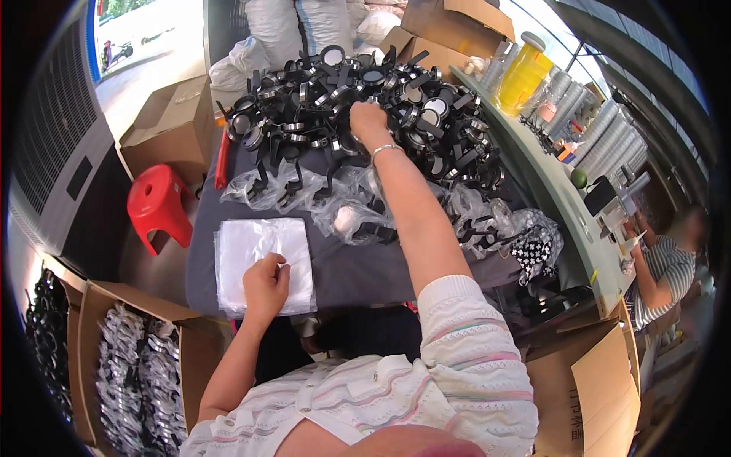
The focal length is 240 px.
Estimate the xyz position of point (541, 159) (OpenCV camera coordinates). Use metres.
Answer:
(0.559, -0.204, 0.571)

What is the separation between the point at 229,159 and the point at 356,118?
0.351 m

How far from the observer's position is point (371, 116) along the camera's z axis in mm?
424

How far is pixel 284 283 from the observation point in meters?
0.366

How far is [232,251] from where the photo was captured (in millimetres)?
389

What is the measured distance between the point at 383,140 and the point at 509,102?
632 millimetres

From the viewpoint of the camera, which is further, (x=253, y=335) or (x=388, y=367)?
(x=253, y=335)

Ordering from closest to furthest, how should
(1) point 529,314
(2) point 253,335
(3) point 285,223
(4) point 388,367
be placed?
(4) point 388,367 → (2) point 253,335 → (3) point 285,223 → (1) point 529,314

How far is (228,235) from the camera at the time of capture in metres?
0.400

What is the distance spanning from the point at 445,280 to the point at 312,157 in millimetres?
498

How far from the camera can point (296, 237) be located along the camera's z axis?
0.449 metres

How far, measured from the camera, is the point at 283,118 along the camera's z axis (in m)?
0.528

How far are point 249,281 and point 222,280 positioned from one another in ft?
0.212

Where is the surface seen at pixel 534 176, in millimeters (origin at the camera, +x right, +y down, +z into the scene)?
(530, -149, 589)

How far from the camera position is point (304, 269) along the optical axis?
0.419 meters

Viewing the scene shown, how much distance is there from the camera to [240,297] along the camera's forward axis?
36.2cm

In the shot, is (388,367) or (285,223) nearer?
(388,367)

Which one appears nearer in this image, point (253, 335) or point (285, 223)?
point (253, 335)

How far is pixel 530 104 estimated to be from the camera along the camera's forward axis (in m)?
0.632

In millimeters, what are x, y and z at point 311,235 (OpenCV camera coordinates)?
(-112, 24, 470)

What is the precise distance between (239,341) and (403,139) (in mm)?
569

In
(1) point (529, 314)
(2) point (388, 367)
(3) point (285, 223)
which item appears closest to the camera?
(2) point (388, 367)

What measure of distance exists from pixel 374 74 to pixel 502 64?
634mm
